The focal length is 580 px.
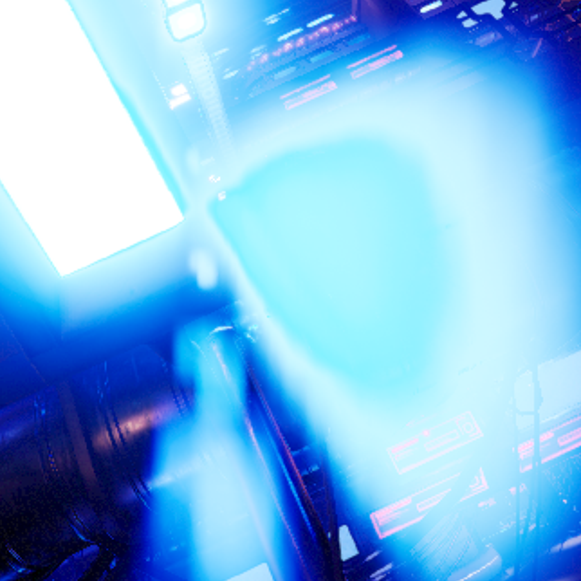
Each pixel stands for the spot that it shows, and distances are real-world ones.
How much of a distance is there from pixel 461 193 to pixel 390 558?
4.23 m

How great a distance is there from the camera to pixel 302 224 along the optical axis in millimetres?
5977

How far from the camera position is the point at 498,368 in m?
21.4

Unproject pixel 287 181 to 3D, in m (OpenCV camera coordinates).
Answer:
(-0.05, -1.19, 6.14)

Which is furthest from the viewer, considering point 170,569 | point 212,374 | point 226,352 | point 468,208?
point 170,569

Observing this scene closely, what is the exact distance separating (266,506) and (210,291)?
72 cm

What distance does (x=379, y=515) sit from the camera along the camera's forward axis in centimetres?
2026

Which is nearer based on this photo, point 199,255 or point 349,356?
point 199,255

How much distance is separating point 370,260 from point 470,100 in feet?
6.74

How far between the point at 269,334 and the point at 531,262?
2654mm

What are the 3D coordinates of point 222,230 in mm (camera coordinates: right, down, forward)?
(-110, -98, 900)

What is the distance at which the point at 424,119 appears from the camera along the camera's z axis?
20.7 feet

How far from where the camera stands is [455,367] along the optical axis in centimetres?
590

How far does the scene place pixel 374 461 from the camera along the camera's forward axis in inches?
829

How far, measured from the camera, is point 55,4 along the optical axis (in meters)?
0.70

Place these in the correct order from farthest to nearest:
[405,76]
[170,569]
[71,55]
[405,76]
[170,569]
[71,55]

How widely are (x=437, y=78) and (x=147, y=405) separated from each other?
62.6m

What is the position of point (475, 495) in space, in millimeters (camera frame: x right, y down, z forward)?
(5687, 6347, 20962)

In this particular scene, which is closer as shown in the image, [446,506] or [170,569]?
[446,506]

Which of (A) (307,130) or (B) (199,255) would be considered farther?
(A) (307,130)

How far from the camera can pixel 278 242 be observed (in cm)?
610

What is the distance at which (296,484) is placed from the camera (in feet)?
4.77

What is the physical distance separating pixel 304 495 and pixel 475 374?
20983mm
